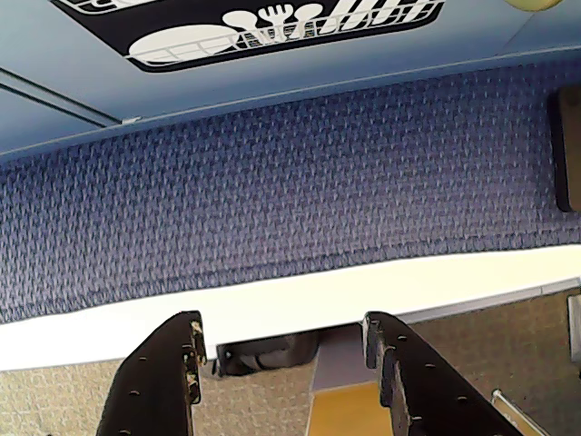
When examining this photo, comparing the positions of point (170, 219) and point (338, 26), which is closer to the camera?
point (338, 26)

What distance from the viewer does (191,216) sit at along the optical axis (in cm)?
32.7

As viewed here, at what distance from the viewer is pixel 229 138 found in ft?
1.062

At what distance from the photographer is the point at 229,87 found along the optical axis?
0.293 m

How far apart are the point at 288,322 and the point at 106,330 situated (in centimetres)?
11.1

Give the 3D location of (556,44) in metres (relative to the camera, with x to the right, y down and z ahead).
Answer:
(0.127, -0.089, 0.299)

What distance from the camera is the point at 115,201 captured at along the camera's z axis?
1.078ft

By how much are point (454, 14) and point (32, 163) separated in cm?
24.2

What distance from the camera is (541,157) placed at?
1.034 feet

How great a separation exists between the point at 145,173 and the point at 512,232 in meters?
0.203

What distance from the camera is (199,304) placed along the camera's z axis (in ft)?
1.153

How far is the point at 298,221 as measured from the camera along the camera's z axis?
1.064 ft

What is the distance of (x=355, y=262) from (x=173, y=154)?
116 mm

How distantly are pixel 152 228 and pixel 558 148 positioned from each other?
0.737 feet

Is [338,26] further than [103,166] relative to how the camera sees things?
No

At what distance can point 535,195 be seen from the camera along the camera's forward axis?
31.6 cm

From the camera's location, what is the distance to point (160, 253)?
12.97 inches

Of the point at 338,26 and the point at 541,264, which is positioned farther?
the point at 541,264

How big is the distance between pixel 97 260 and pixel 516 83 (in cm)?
25.2

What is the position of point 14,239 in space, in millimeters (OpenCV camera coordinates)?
(-173, 14, 334)

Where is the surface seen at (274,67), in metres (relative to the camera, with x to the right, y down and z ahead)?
(-0.017, -0.068, 0.275)
